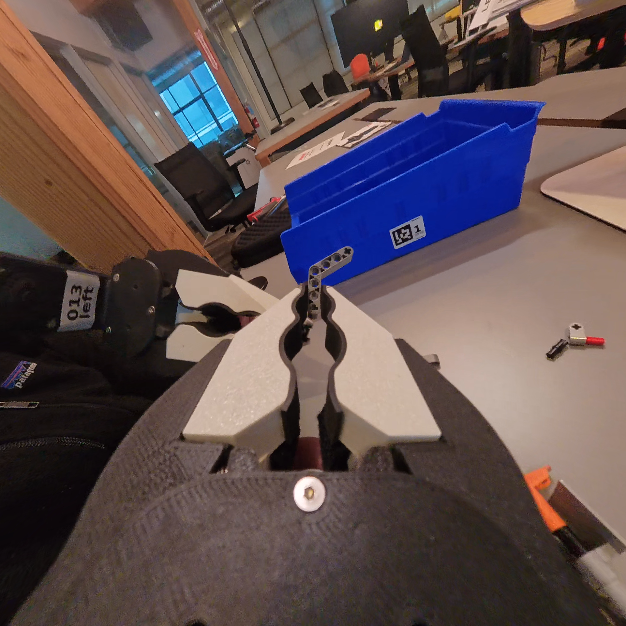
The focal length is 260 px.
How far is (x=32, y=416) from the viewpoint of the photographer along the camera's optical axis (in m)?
0.233

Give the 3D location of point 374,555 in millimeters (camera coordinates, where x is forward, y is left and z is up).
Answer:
(42, -10, -39)

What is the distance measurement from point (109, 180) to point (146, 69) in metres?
6.379

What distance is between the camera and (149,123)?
409.8 cm

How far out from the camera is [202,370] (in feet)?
0.265

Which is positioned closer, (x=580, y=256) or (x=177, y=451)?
(x=177, y=451)

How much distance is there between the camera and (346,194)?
47.2 cm

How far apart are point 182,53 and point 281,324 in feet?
22.471

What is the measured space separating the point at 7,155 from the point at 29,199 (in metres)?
0.070

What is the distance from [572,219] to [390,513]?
35.7 cm

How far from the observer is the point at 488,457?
0.059 metres

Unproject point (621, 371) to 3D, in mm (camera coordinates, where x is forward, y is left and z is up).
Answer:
(165, -194, -37)

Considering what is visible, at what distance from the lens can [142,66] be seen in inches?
181.90

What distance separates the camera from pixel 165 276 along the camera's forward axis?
19.1 centimetres

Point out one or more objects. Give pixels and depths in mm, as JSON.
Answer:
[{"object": "grey table", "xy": [491, 305], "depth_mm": 240}, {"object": "blue bin", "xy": [406, 189], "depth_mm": 283}]

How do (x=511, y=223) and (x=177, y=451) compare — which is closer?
(x=177, y=451)

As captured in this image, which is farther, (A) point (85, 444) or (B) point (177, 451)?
(A) point (85, 444)

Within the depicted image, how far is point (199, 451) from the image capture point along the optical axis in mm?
60
